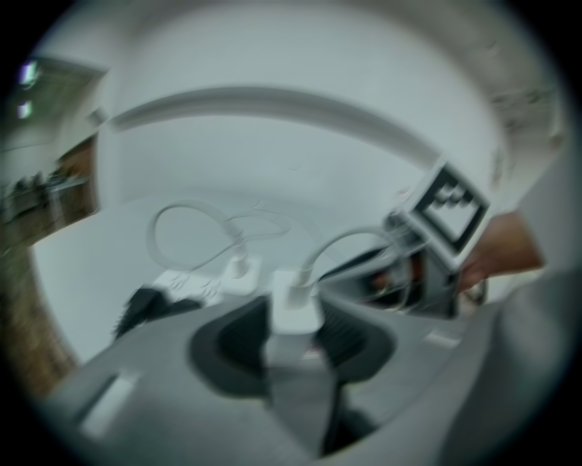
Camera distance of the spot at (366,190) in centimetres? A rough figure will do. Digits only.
101

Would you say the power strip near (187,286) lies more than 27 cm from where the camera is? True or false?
False.

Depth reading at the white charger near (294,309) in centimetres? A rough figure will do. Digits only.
8

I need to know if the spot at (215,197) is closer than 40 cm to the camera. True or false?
False.

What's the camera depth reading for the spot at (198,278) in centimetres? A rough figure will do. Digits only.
15

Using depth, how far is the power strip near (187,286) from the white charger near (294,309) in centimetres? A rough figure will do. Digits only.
13

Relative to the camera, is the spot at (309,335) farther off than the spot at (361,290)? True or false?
False.

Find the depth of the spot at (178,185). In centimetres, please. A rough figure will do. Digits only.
104

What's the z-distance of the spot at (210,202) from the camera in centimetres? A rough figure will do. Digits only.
56

